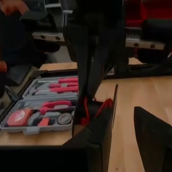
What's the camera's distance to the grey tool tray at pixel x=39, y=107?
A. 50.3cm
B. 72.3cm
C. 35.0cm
A
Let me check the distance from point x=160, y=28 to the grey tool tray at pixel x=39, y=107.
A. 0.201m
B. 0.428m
B
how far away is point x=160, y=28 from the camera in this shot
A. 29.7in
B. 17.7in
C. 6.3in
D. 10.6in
C
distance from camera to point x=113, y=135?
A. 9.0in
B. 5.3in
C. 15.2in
C
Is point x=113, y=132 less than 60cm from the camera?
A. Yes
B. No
A
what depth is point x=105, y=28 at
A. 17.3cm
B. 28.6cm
A
